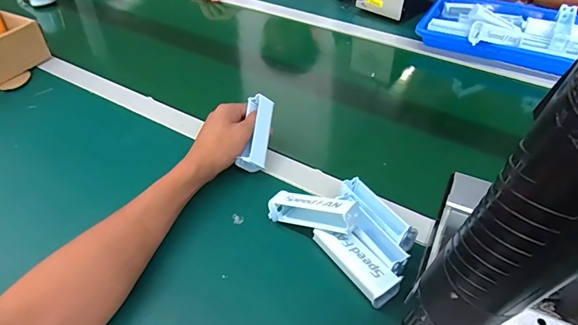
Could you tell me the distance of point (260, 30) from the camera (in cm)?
142.7

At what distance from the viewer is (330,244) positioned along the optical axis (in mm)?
426

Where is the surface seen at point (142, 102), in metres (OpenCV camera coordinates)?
(-0.250, -0.102, 0.675)

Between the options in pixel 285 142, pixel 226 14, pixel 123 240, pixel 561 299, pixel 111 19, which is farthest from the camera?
pixel 285 142

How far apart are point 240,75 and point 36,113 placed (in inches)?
37.36

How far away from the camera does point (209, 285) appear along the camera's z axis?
413mm

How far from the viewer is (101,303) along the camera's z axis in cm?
36.2

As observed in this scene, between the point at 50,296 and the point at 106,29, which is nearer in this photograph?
the point at 50,296

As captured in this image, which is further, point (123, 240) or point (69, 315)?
point (123, 240)

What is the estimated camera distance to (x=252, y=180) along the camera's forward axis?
0.525 m

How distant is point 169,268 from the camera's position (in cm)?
42.0

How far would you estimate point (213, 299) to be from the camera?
40.3 cm

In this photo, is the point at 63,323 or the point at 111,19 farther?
the point at 111,19

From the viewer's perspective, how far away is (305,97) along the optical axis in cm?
157.9

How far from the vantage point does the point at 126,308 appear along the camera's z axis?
0.386 m

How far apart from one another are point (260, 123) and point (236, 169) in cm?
7.0

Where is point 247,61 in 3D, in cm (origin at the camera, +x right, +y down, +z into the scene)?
(-15.8, -38.2, 149.7)

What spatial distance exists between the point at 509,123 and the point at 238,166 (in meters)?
0.607

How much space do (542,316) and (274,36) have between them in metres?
1.342

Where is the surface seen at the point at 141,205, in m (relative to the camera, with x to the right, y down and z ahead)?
(-0.155, 0.045, 0.417)

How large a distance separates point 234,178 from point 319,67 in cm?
108.6

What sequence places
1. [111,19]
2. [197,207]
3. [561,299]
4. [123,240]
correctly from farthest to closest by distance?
[111,19] > [197,207] > [123,240] > [561,299]

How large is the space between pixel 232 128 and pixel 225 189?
0.078 m
